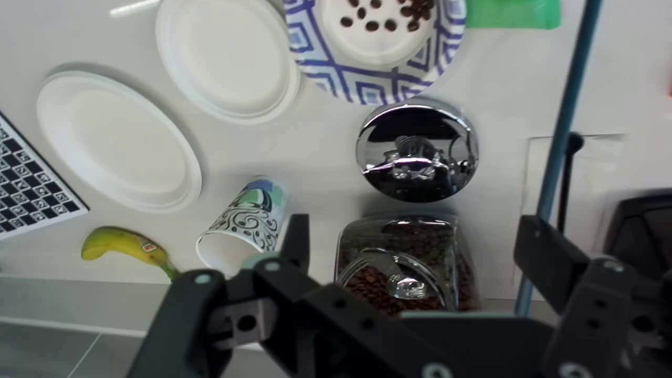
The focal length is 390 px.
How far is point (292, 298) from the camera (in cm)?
9.6
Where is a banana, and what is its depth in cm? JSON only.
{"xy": [108, 238], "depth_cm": 63.3}
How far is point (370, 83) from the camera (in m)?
0.358
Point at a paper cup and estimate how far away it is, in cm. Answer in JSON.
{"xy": [241, 235], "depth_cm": 40.5}
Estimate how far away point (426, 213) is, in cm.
46.9
